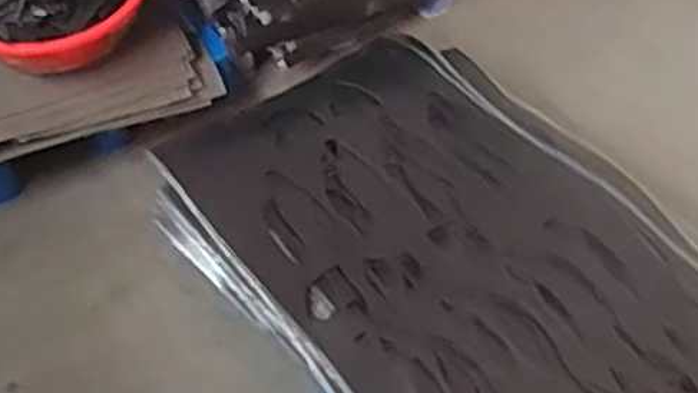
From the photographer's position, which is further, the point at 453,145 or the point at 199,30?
the point at 199,30

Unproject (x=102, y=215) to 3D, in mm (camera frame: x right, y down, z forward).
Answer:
(-490, 40, 1660)

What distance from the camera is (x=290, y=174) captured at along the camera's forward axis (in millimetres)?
1504

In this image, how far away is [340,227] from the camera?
1447mm

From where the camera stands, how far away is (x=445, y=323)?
4.464 feet

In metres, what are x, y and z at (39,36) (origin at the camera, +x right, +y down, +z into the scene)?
(-0.622, -0.321, 1.644)

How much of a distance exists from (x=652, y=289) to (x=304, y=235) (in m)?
0.538

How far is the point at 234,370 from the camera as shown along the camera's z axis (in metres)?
1.508

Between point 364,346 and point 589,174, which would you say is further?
point 589,174

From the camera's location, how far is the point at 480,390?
129.6 centimetres

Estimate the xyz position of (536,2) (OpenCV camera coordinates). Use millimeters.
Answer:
(486, -513, 2314)

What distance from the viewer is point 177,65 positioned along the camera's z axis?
5.738 feet

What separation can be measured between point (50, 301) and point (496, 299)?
833mm

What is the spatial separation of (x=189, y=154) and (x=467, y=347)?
0.620 metres

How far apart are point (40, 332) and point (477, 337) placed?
0.819 m

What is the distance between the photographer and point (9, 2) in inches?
65.16

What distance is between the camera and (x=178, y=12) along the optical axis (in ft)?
5.708

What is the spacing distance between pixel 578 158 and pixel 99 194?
0.904m

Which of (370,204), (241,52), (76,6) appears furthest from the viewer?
(241,52)

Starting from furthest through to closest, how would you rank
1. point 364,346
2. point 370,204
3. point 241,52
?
point 241,52
point 370,204
point 364,346

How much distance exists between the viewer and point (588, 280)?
1.420m

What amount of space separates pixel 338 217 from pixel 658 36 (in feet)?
3.797

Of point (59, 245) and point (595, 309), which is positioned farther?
point (59, 245)
